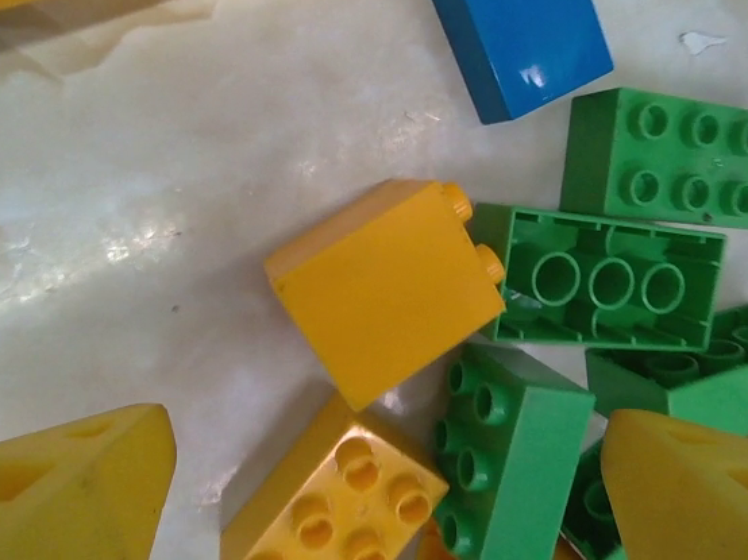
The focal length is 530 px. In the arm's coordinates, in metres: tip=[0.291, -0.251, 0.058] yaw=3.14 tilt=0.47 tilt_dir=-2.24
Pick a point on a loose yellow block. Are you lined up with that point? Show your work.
Loose yellow block: at (381, 288)
Where the gripper would land: (368, 406)
Error right in the image ≈ 0.002 m
Error up in the image ≈ 0.024 m
Image right, in the arm's axes = (cos(yaw), sin(yaw)) = (cos(3.14), sin(3.14)) = (-1.000, 0.002)
Image up, in the arm's axes = (-sin(yaw), cos(yaw)) = (-0.002, -1.000)
Move = error right · image right + error up · image up = 0.002 · (-1.000, 0.002) + 0.024 · (-0.002, -1.000) = (-0.002, -0.024) m
Target = tip + move = (0.291, -0.251) + (-0.002, -0.024) = (0.289, -0.275) m
Distance to move = √((-0.002)² + (-0.024)²) = 0.024 m
Lined up (within 0.02 m)? 0.024 ≥ 0.02, so no
